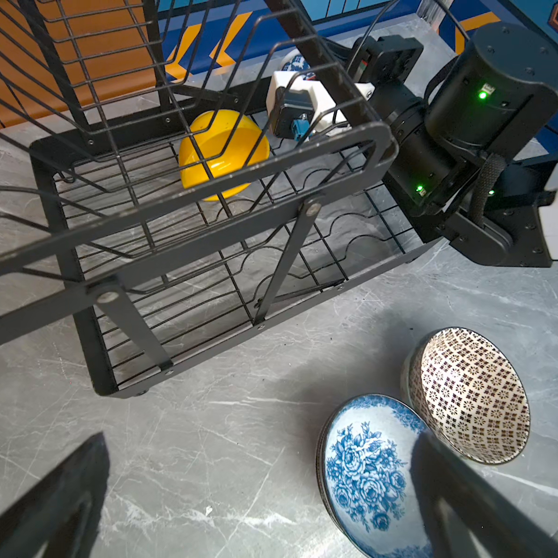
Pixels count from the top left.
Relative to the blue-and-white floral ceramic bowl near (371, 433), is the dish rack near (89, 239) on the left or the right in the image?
Left
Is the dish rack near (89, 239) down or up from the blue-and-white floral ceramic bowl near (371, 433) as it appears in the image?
Up
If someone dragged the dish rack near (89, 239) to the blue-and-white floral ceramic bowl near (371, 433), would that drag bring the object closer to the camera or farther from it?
Farther
